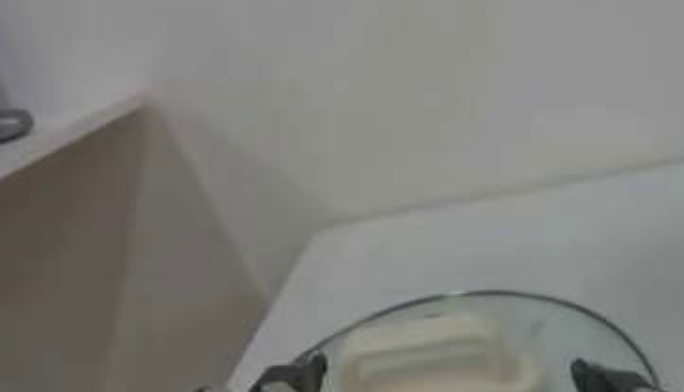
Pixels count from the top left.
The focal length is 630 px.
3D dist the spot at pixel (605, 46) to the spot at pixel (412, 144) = 233 mm
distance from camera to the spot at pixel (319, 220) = 778 mm
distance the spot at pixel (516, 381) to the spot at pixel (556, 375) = 47 mm
